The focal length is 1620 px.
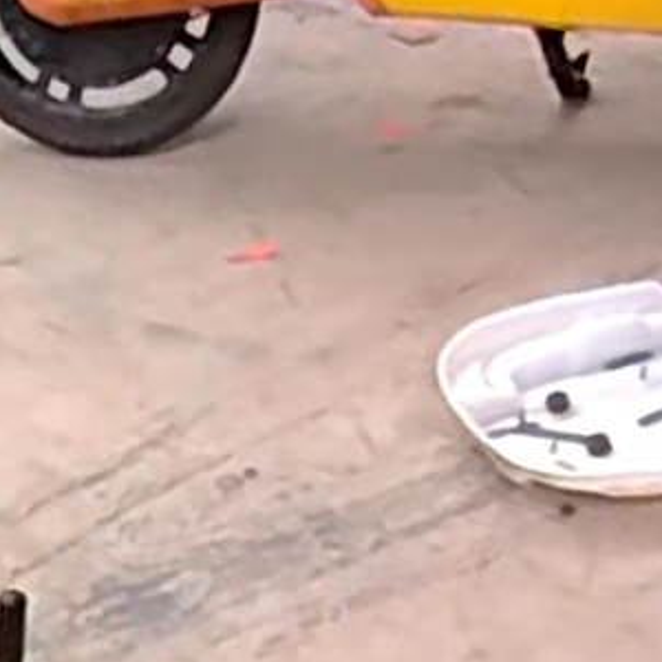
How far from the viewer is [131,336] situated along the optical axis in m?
1.45

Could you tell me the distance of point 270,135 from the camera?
69.79 inches

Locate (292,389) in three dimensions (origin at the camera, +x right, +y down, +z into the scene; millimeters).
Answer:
(-33, 49, 1369)

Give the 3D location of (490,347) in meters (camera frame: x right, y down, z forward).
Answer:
(0.130, 0.014, 1.345)

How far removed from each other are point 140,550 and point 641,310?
488mm

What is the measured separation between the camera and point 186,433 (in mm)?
1320

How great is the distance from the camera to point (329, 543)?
1.20m

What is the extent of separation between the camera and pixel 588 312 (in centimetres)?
138.7

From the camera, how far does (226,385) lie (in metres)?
1.38

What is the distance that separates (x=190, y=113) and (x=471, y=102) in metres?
0.32

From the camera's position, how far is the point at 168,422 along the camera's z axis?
133.2 centimetres

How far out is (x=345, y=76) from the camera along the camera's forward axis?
6.308 feet

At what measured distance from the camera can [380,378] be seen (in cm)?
137.7

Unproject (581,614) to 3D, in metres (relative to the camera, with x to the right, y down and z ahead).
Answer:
(0.173, 0.196, 1.127)

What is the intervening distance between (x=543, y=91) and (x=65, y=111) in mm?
531

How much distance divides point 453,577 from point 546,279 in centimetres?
43.6

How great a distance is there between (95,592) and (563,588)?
33.4 cm
